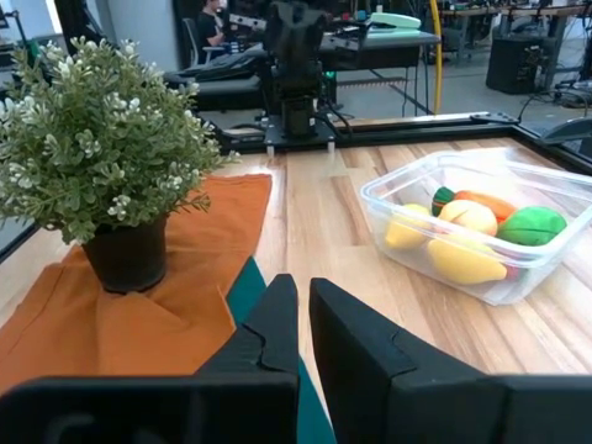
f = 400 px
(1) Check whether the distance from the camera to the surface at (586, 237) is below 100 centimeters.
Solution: yes
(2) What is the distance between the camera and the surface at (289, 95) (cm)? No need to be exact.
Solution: 71 centimeters
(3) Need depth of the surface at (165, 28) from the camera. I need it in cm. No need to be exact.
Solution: 480 centimeters
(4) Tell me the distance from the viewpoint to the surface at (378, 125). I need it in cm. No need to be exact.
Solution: 80 centimeters
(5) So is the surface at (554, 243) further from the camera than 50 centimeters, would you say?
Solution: no
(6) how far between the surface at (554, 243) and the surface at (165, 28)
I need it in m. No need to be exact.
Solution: 5.40 meters
